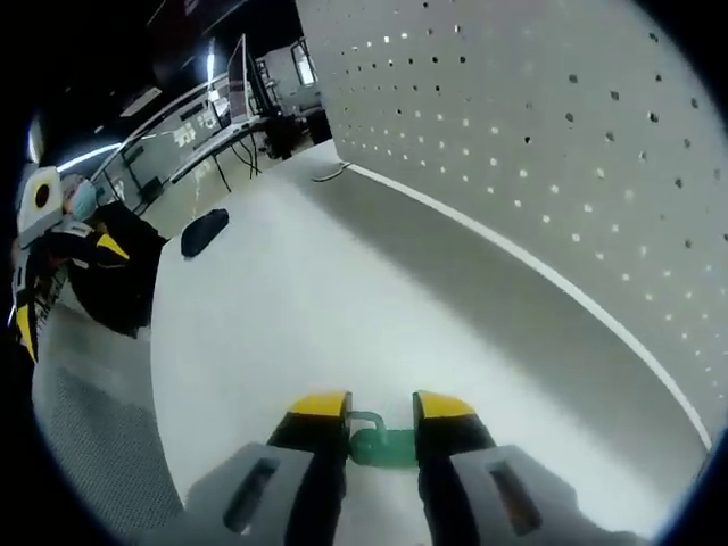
In camera coordinates, the point at (x=319, y=279) has a depth of 21 centimetres.
Along the camera's viewing axis, the point at (x=460, y=441) is 7 centimetres out.
As for the point at (x=306, y=196) and the point at (x=542, y=429), the farther away is the point at (x=306, y=196).
The point at (x=355, y=226) is at a depth of 25 centimetres.
Straight-line distance, the point at (x=319, y=279) to the point at (x=542, y=429): 21 centimetres.
The point at (x=306, y=196) and the point at (x=460, y=441) sit about 33 centimetres from each other.
The point at (x=493, y=187) has a depth from the camera of 16 centimetres.
